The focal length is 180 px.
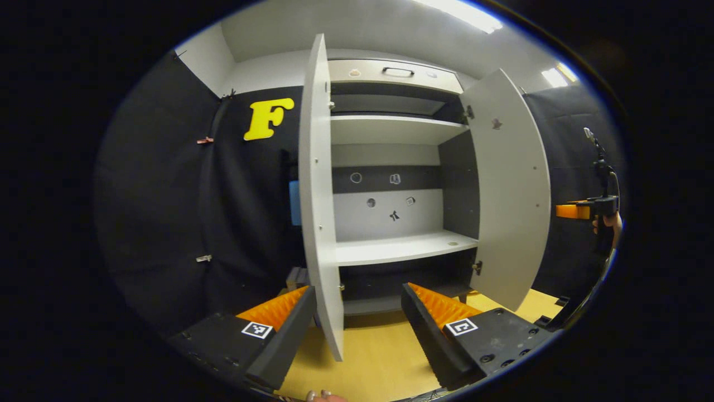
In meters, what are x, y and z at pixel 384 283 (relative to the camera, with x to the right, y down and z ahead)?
(0.112, 0.371, 0.653)

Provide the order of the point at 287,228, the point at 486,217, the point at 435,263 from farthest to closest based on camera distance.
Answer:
the point at 287,228 → the point at 435,263 → the point at 486,217

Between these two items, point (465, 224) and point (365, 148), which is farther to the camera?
point (365, 148)

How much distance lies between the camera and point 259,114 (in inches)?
31.50

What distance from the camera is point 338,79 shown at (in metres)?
0.456

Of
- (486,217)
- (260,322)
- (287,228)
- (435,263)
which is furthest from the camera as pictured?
(287,228)

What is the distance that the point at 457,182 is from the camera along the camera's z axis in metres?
0.636

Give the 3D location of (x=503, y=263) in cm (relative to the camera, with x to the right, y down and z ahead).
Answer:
(43.0, 20.3, 36.3)

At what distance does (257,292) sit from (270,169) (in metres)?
0.793

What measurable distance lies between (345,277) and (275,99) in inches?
46.38

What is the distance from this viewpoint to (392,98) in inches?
23.23

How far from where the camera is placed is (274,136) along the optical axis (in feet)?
2.736

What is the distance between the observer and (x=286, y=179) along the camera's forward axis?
0.857 m

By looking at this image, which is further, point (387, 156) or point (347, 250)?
point (387, 156)

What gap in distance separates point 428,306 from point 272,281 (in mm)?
992

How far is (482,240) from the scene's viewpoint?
47.6 cm

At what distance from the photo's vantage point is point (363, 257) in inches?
19.07

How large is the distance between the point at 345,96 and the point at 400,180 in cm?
45.8

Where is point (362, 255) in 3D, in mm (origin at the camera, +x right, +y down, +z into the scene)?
(17, 176, 502)

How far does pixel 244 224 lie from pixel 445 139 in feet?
3.467

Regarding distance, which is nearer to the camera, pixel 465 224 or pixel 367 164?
pixel 465 224

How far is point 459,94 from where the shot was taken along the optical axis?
0.476 metres

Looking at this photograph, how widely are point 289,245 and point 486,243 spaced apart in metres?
0.882
